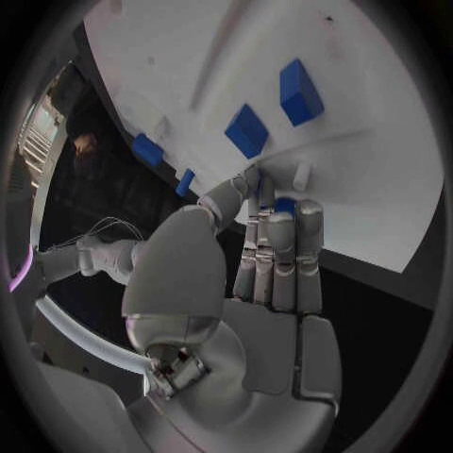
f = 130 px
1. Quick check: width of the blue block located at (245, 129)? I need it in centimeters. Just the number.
2.0
